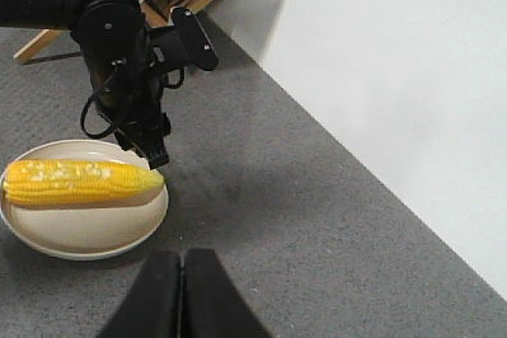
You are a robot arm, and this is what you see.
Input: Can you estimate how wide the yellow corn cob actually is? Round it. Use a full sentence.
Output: Edge to edge, the yellow corn cob spans 5 cm.
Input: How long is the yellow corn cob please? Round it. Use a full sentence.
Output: In real life, the yellow corn cob is about 18 cm long.
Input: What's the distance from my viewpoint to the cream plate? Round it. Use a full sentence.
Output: In camera coordinates, the cream plate has a depth of 69 cm.
